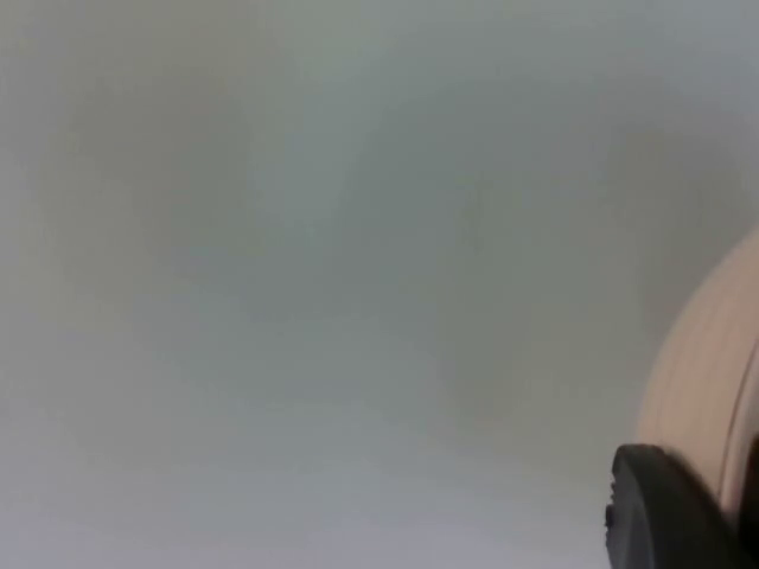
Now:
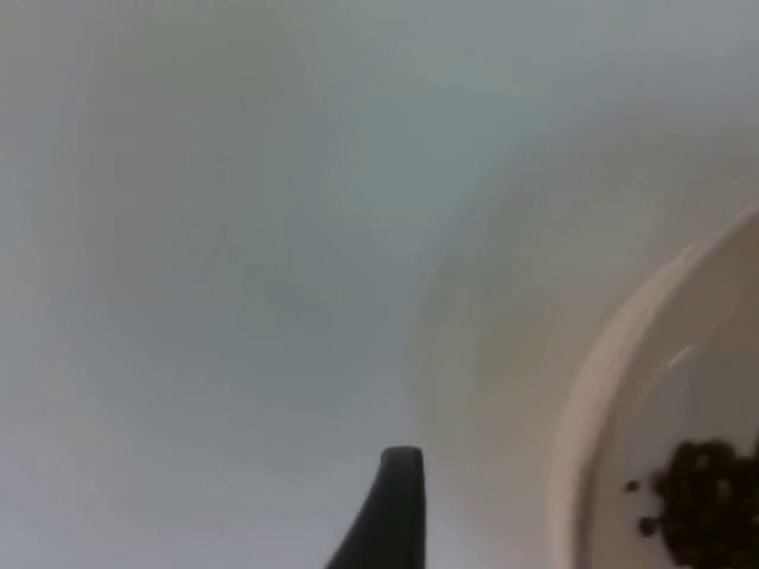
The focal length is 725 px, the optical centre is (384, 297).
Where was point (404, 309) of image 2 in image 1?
[383, 275]
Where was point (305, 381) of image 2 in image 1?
[302, 337]
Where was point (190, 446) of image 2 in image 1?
[209, 393]
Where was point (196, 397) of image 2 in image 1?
[212, 353]
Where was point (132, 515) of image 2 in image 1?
[164, 452]
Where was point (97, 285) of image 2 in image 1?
[127, 263]
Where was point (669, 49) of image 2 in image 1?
[595, 48]
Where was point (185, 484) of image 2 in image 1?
[207, 425]
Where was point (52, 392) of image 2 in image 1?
[94, 353]
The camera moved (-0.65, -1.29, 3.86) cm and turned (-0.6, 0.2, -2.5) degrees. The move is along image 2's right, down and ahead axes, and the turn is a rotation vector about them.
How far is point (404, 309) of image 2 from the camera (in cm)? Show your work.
Same point in image 1: (383, 275)
Lens distortion: small
With the camera's turn undone = (383, 275) rotated by (0.6, -0.2, 2.5) degrees = (382, 267)
Shift in y = 267 - 309 = -42 px
Pixels from centre = 267 - 297 = -30 px
Depth = (focal length * move down - pixels from centre * move ahead) / shift = (725 * (-1.29) - (-30) * 3.86) / (-42) = (-935.25 - (-115.8)) / (-42) = -819.45 / (-42) = 19.5 cm
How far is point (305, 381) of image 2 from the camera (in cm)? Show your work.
Same point in image 1: (302, 337)
Lens distortion: small
With the camera's turn undone = (302, 337) rotated by (0.6, -0.2, 2.5) degrees = (298, 326)
Shift in y = 326 - 381 = -55 px
Pixels from centre = 326 - 297 = 29 px
Depth = (focal length * move down - pixels from centre * move ahead) / shift = (725 * (-1.29) - 29 * 3.86) / (-55) = (-935.25 - 111.94) / (-55) = -1047.19 / (-55) = 19.0 cm
